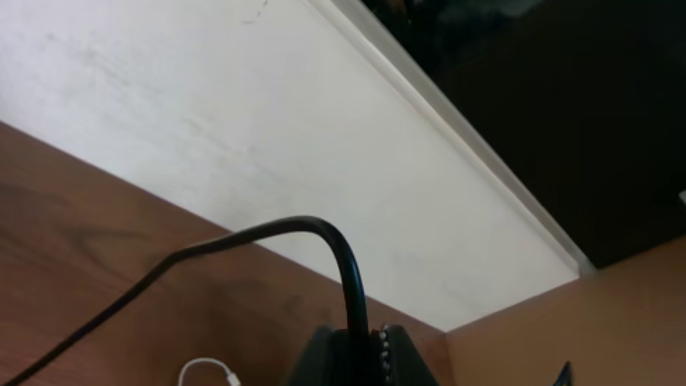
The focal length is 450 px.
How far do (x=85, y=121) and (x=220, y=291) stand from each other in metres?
0.281

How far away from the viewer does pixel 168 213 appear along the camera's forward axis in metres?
0.640

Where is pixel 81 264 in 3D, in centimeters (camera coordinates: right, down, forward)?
(-29.0, 7.9, 51.2)

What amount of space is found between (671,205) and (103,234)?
1.038 m

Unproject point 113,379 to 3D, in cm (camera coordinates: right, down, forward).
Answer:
(-24.0, 19.6, 48.1)

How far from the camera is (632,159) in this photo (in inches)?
33.77

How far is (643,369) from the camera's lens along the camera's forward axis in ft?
2.689

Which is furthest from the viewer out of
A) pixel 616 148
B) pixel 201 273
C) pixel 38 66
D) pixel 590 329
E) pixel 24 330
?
pixel 590 329

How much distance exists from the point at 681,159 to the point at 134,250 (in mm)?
987

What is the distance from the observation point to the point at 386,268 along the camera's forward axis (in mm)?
862

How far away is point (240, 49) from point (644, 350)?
0.888 m

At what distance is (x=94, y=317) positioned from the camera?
496 mm

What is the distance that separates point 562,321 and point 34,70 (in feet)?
3.327

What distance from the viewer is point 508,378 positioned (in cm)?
99.0

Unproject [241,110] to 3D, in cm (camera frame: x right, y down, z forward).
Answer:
(-11.8, -9.7, 53.7)

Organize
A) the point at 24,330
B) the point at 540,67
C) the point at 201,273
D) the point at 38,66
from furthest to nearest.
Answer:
the point at 540,67, the point at 201,273, the point at 38,66, the point at 24,330

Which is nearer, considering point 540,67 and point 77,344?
point 77,344

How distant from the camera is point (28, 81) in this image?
481 millimetres

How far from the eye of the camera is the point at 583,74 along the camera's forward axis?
2.362ft

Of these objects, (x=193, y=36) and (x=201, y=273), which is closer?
(x=193, y=36)

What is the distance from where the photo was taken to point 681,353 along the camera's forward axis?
790 mm

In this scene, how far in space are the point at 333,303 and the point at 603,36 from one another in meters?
0.633
